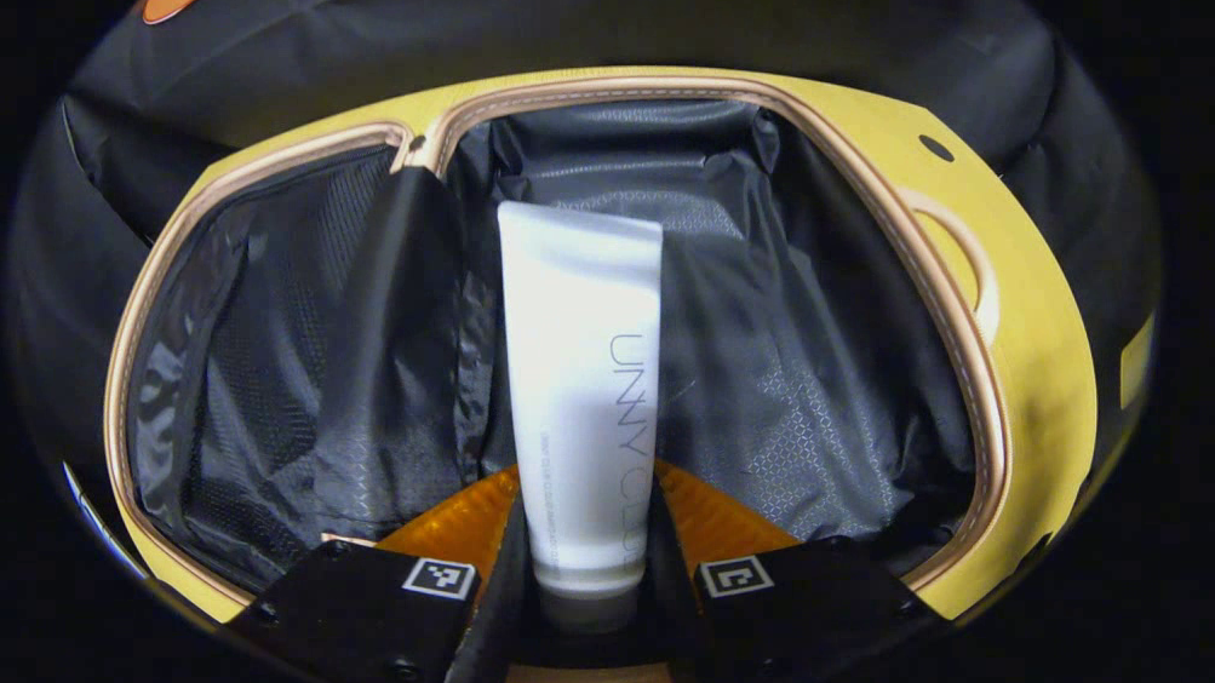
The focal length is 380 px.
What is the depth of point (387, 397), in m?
0.10
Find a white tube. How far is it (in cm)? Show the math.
Location: (601, 349)
Endpoints: (513, 416), (654, 420)
Size in pixels = √((654 − 513)² + (420 − 416)²) = 141 px
Actual size ≈ 3.7 cm
Depth = focal length × actual size / size in pixels = 380 × 3.7 / 141 = 10.0 cm
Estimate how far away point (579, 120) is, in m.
0.21
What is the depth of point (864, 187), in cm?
14.2
